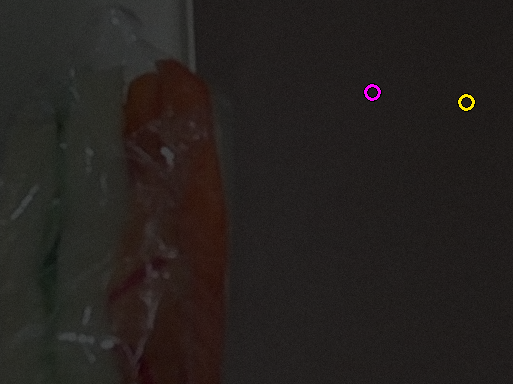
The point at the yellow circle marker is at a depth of 385 millimeters.
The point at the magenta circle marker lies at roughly 374 millimeters from the camera.
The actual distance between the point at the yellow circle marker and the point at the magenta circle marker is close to 49 millimeters.
